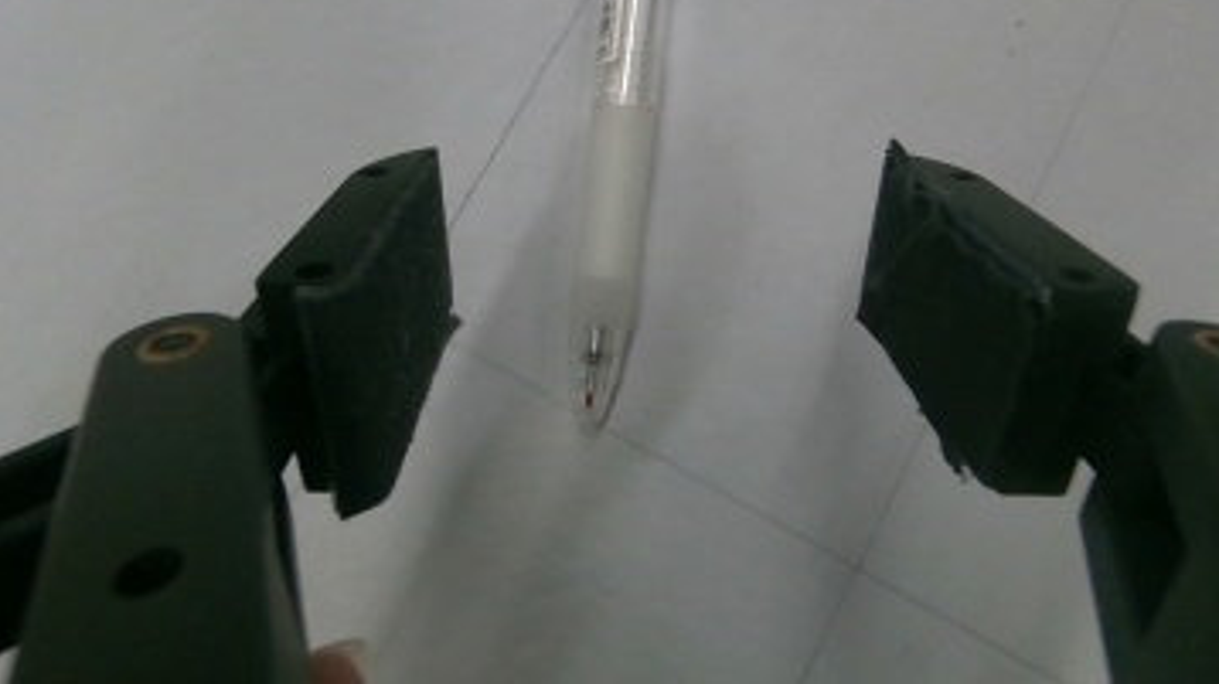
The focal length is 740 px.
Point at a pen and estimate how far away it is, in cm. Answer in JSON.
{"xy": [607, 297], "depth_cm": 13.2}
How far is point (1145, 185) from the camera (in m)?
0.137
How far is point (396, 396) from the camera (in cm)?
9.0
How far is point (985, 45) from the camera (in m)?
0.140
